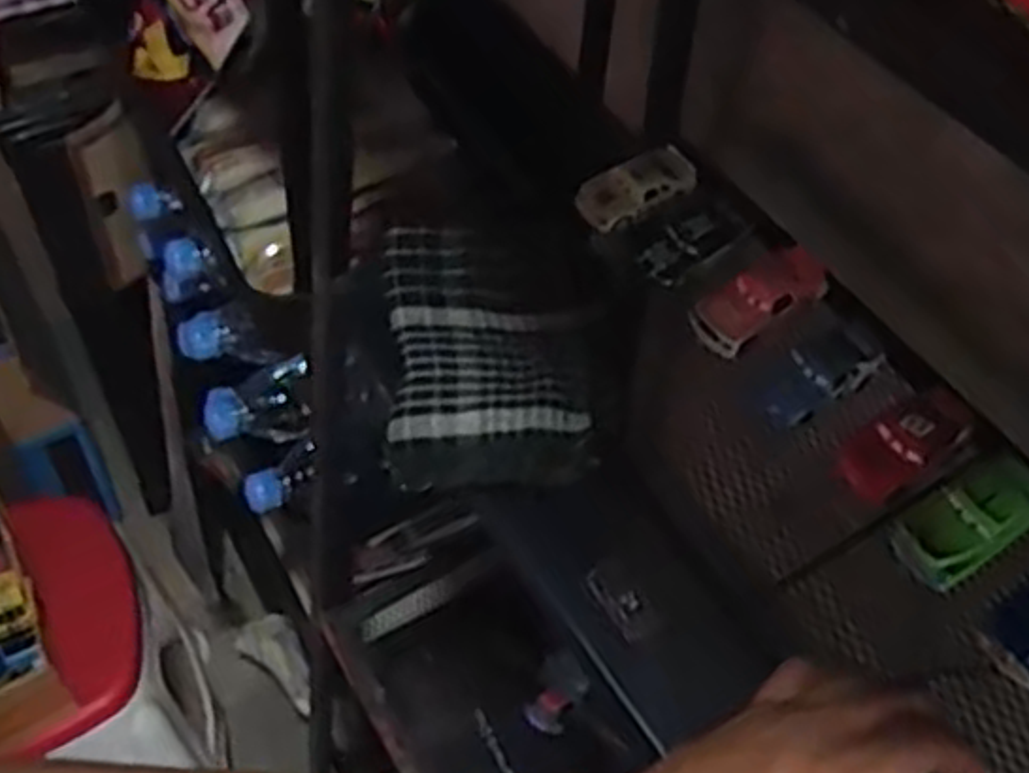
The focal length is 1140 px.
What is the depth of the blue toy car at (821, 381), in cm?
59.5
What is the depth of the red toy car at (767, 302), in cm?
62.9
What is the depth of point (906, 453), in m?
0.555
